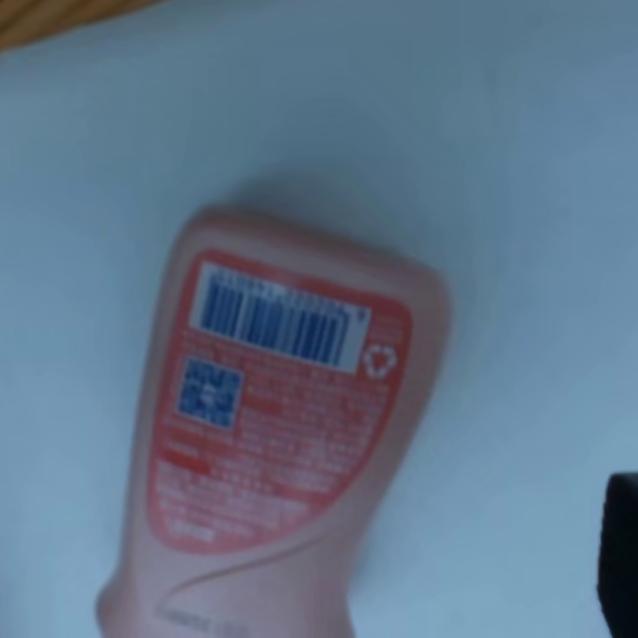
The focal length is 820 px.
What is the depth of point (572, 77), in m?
0.167
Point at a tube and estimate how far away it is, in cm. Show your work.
Position in the image: (283, 417)
Opposite edges: (137, 417), (396, 469)
Span in the image = sqrt((396 - 137)**2 + (469 - 417)**2) = 264 px
Physical span ~ 5.3 cm
Distance = focal length * physical span / span in the image = 820 * 5.3 / 264 = 16.5 cm
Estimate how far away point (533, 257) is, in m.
0.171
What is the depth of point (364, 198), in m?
0.173
